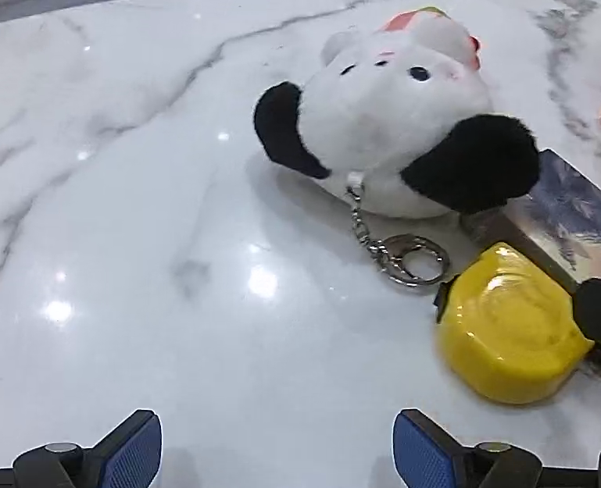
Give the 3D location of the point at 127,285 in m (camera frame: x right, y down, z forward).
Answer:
(-0.064, 0.015, 0.212)

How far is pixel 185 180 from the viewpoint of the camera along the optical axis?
252 millimetres

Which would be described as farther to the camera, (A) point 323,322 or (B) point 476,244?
(B) point 476,244

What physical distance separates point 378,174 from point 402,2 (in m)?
0.258

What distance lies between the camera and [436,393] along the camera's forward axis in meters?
0.187

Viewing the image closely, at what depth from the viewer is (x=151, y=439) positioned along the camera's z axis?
0.422 feet

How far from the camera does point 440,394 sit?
188 millimetres

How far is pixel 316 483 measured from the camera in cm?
16.5

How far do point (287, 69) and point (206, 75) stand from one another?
4.6 cm

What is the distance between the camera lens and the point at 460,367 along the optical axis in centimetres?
18.5

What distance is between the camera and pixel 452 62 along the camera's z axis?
0.677 feet

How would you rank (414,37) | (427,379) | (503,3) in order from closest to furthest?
(427,379), (414,37), (503,3)

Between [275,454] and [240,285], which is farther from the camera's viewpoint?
[240,285]

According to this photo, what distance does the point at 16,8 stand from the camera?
1303 millimetres

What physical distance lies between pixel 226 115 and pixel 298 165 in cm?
8.1

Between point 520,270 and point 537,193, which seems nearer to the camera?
point 520,270

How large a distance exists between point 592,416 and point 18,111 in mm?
310

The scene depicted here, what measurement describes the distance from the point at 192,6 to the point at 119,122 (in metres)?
0.145

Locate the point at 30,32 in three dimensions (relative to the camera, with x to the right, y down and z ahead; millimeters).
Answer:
(-185, -150, 356)

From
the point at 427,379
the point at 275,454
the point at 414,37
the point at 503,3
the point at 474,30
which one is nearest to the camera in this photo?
the point at 275,454

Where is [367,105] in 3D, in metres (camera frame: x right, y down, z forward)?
(0.023, -0.048, 0.195)

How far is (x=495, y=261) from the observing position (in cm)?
20.3

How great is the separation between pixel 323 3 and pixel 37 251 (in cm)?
27.2
